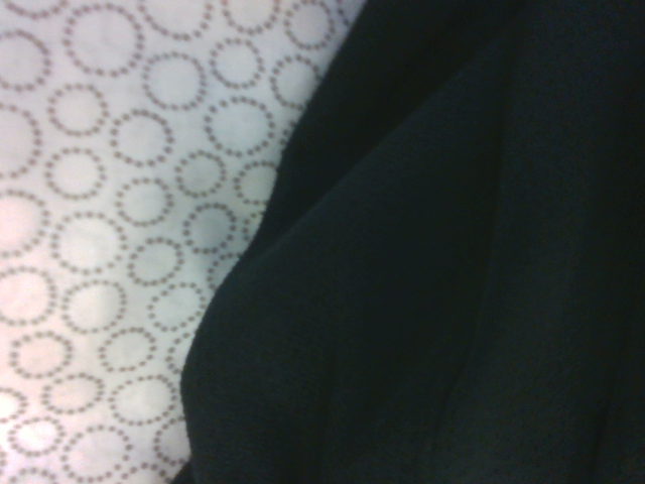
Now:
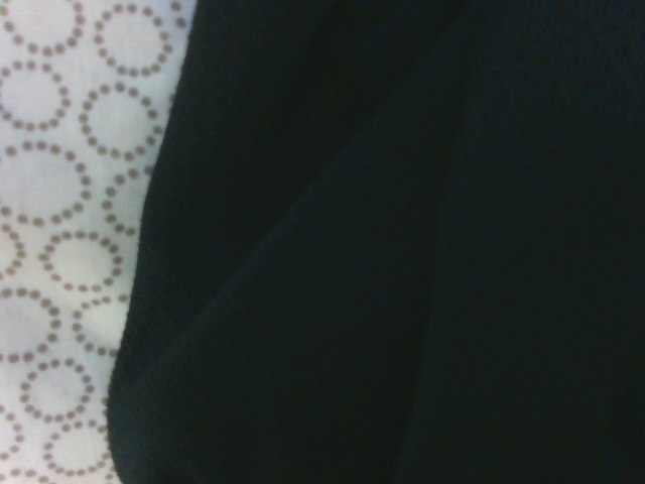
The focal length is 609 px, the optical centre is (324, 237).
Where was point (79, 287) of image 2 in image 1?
[257, 203]
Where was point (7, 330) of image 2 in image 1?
[208, 233]
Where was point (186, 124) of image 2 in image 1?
[339, 84]
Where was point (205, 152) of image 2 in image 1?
[351, 104]
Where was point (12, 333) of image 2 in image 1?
[212, 235]
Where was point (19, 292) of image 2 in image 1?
[218, 206]
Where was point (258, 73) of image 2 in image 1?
[391, 46]
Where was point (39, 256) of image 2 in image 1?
[234, 180]
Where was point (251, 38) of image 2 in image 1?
[388, 21]
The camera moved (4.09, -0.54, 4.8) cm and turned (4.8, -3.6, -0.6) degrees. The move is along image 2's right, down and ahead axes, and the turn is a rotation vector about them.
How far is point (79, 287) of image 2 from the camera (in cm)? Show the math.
Match in image 1: (257, 203)
Lens distortion: small
Corrected for the turn = (257, 203) rotated by (-4.8, 3.6, 0.6) degrees = (296, 254)
Shift in x = 296 - 79 = 217 px
Pixels from centre = 296 - 324 = -28 px
Depth = (focal length × move right - pixels from centre × move ahead) / shift = (609 × 4.09 - (-28) × 4.8) / 217 = (2490.81 - (-134.4)) / 217 = 2625.21 / 217 = 12.1 cm
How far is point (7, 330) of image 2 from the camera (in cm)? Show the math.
Match in image 1: (208, 233)
Lens distortion: small
Corrected for the turn = (208, 233) rotated by (-4.8, 3.6, 0.6) degrees = (247, 283)
Shift in x = 247 - 7 = 240 px
Pixels from centre = 247 - 324 = -77 px
Depth = (focal length × move right - pixels from centre × move ahead) / shift = (609 × 4.09 - (-77) × 4.8) / 240 = (2490.81 - (-369.6)) / 240 = 2860.41 / 240 = 11.9 cm
